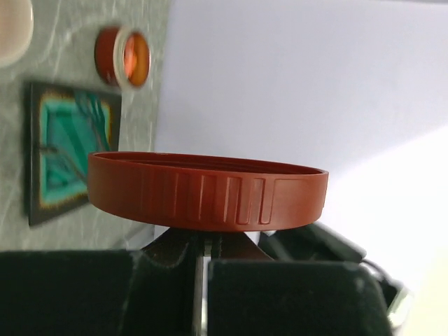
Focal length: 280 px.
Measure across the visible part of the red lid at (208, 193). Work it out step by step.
Real size ≈ 9.5 cm
Endpoints: (88, 185), (324, 201)
Size in the image = √((324 − 88)² + (201 − 185)²) = 237 px
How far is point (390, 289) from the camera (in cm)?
29.4
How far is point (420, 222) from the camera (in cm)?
75.5
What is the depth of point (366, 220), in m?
0.78
